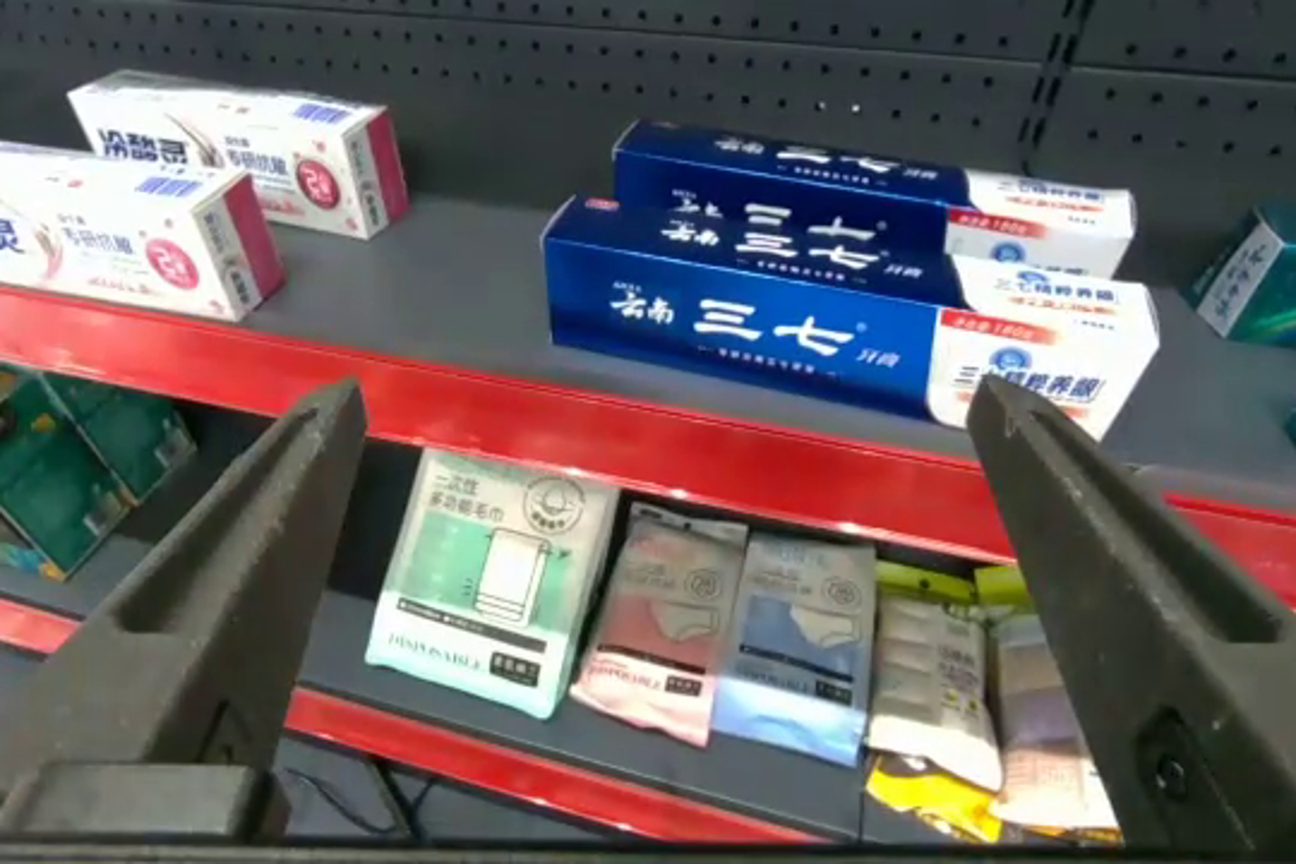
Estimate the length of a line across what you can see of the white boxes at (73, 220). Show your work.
True size ≈ 7.2 cm
Edge pixels: (65, 293), (81, 152)
Size in the image = √((81 − 65)² + (293 − 152)²) = 142 px
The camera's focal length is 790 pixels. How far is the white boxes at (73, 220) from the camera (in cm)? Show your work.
Distance = focal length × true size ÷ size in the image = 790 × 7.2 ÷ 142 = 40.1 cm
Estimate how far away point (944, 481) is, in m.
0.315
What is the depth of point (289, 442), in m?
0.108
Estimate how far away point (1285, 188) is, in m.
0.484
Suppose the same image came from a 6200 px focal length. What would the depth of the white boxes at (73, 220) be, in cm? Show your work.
Distance = focal length × true size ÷ size in the image = 6200 × 7.2 ÷ 142 = 314.4 cm
